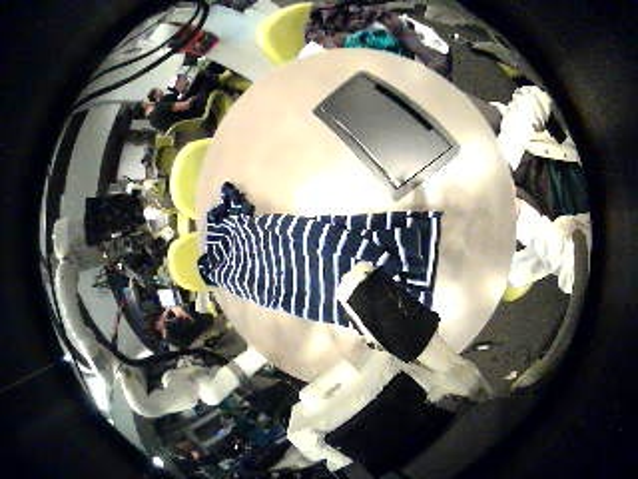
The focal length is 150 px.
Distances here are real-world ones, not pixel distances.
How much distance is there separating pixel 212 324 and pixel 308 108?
190.4 centimetres

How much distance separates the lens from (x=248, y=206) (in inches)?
12.83

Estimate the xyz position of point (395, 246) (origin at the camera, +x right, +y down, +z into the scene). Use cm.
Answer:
(9.6, 1.2, 16.2)

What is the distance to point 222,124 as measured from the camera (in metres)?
0.396

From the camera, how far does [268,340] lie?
38.4cm

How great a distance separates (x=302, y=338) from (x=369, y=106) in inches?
19.23

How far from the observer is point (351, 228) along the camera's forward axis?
218mm

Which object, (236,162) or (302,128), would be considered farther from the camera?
(236,162)

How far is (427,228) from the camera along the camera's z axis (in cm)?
17.4

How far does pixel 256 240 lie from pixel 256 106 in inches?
14.32

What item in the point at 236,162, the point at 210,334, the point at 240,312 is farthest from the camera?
the point at 210,334

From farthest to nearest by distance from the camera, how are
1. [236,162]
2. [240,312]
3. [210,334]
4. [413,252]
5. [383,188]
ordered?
1. [210,334]
2. [240,312]
3. [236,162]
4. [383,188]
5. [413,252]

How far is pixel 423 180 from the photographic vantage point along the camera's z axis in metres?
0.172

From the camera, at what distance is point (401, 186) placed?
0.188 metres

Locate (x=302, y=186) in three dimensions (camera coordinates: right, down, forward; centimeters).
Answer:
(-2.2, -9.1, 27.0)

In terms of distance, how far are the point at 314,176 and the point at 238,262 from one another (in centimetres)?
28.5

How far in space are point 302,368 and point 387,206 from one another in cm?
45.6

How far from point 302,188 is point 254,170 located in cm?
15.1

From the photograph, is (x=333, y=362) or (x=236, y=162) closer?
(x=333, y=362)

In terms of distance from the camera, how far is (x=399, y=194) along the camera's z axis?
191mm

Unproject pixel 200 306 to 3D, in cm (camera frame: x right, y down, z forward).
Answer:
(-126.3, 78.4, 131.7)

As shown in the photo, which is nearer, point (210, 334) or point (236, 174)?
point (236, 174)

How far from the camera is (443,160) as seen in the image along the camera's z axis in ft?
0.499
